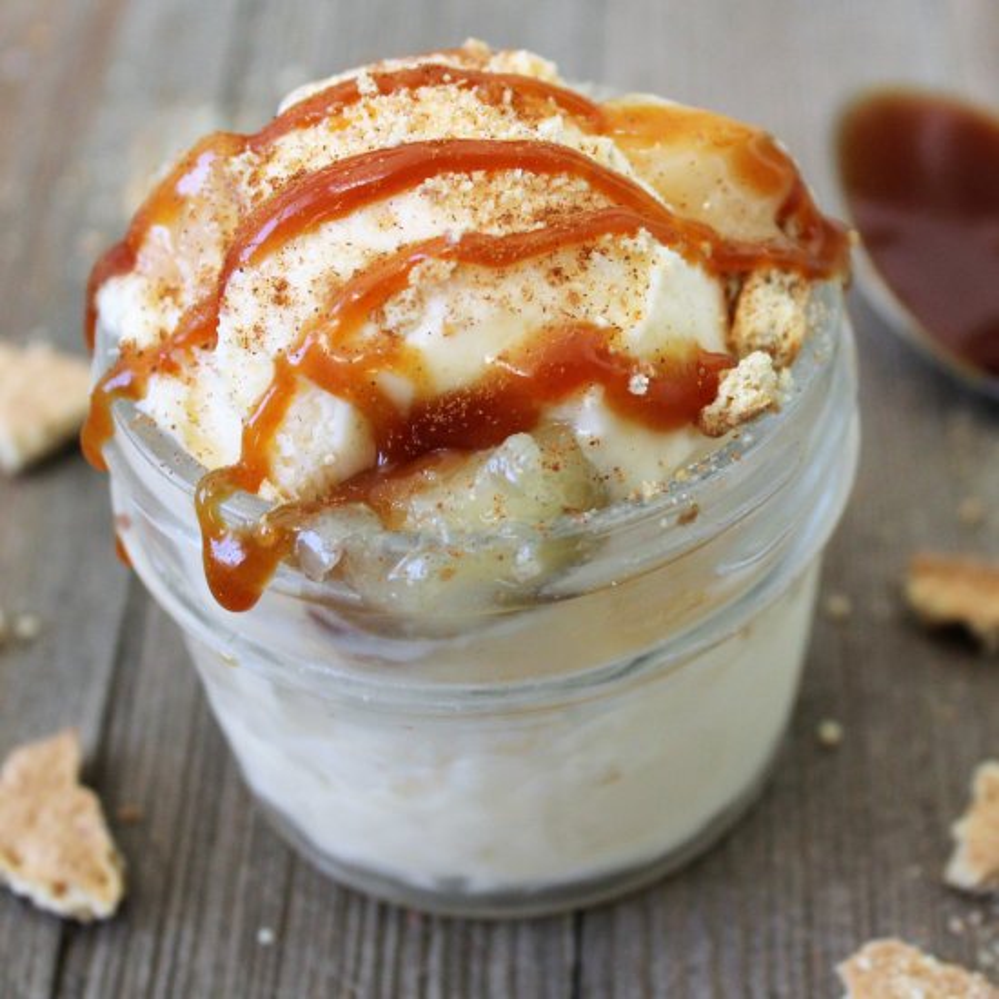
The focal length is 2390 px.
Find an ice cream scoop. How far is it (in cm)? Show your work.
Position in the image: (454, 295)
Edge pixels: (89, 327), (841, 229)
Apparent size = √((841 - 89)² + (327 - 229)²) = 758 px
Actual size ≈ 7.0 cm
Distance = focal length × actual size / apparent size = 2390 × 7.0 / 758 = 22.1 cm
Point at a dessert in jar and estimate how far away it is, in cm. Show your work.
Position in the image: (484, 464)
Edge pixels: (418, 57), (556, 907)
Apparent size = √((556 - 418)² + (907 - 57)²) = 861 px
Actual size ≈ 8.1 cm
Distance = focal length × actual size / apparent size = 2390 × 8.1 / 861 = 22.5 cm
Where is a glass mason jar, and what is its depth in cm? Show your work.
Position in the image: (529, 672)
Edge pixels: (229, 732), (812, 602)
Apparent size = √((812 - 229)² + (732 - 602)²) = 597 px
Actual size ≈ 5.9 cm
Distance = focal length × actual size / apparent size = 2390 × 5.9 / 597 = 23.6 cm
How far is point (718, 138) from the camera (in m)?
0.232
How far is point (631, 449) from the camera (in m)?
0.217
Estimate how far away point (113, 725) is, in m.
0.278
